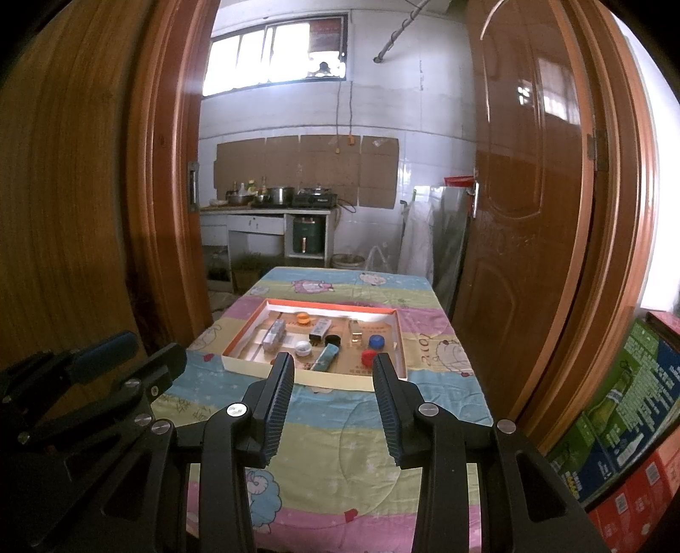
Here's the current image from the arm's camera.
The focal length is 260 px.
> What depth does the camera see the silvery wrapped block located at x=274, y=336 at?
47.7 cm
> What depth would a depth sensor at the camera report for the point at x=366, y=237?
235.5 cm
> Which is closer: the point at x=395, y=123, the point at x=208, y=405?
the point at x=208, y=405
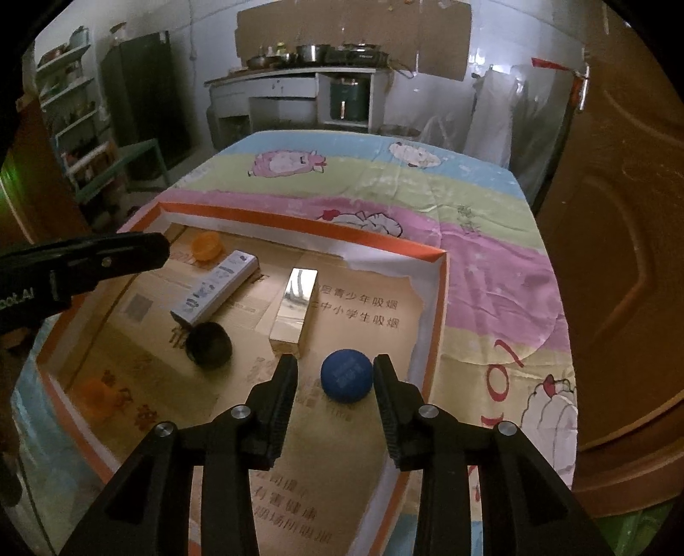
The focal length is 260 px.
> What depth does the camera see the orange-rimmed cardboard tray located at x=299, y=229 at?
20.5 cm
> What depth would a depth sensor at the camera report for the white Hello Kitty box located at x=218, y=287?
17.8 cm
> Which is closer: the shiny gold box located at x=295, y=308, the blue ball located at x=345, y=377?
the blue ball
